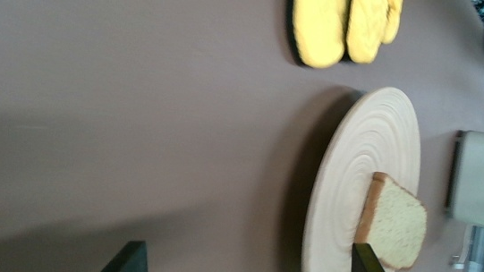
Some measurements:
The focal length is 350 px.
the bread at pixel [401, 225] horizontal offset from tool tip: Right: 185 mm
distance from camera to the bread at pixel [401, 225]: 471 mm
the pale wooden plate at pixel [359, 168] along-axis offset from the gripper tips: 233 mm
